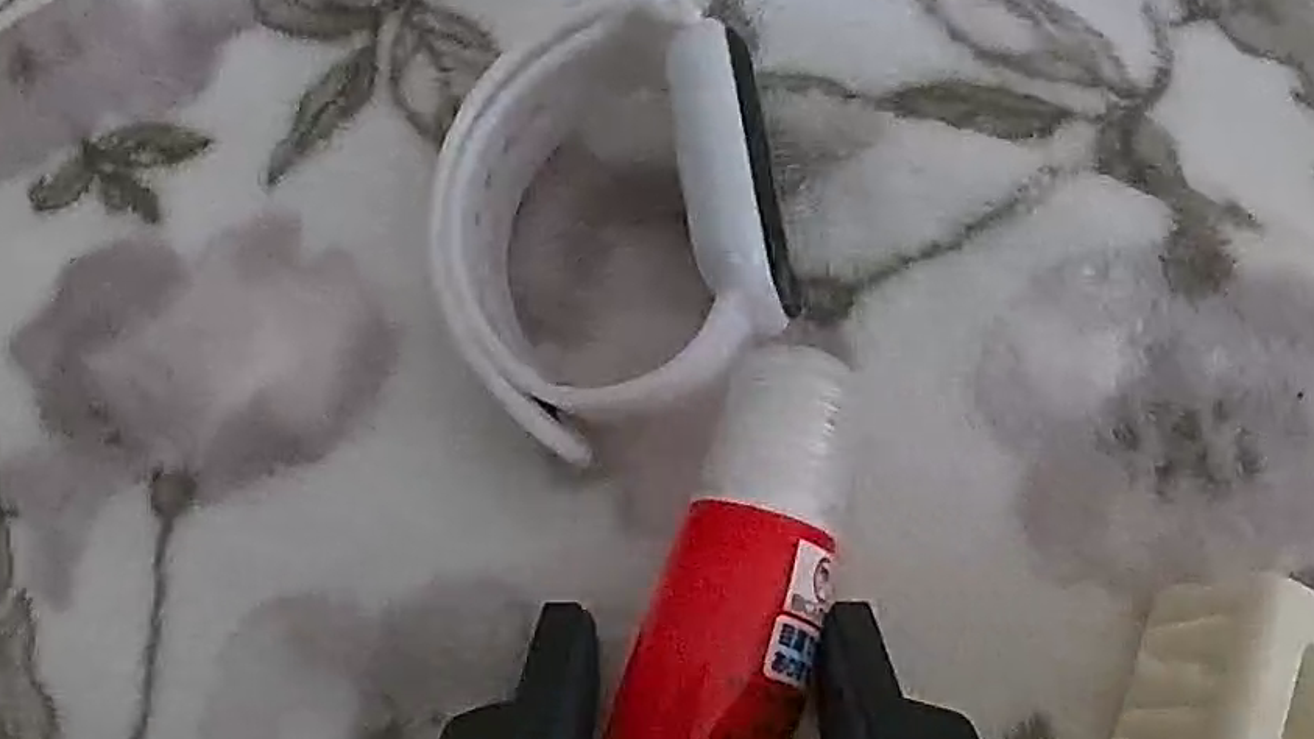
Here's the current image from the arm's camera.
If the white smartwatch and the white cap at (773, 451) were each laid flat in a case, which would need the longer case, the white smartwatch or the white cap at (773, 451)?

the white smartwatch

Turn the picture a quarter turn counterclockwise: would the white smartwatch be below or above the white cap at (773, 451)?

below

Suppose a haze effect is added that grows stronger toward the top of the picture; which of the white cap at (773, 451) or the white smartwatch looks hazier?

the white smartwatch

Which direction, left or right as seen in the image, should the white cap at (773, 451) be nudged to get it closer to the white smartwatch?

left

Which would be easier to squeeze onto a nearly full shelf, the white smartwatch or the white cap at (773, 451)?

the white cap

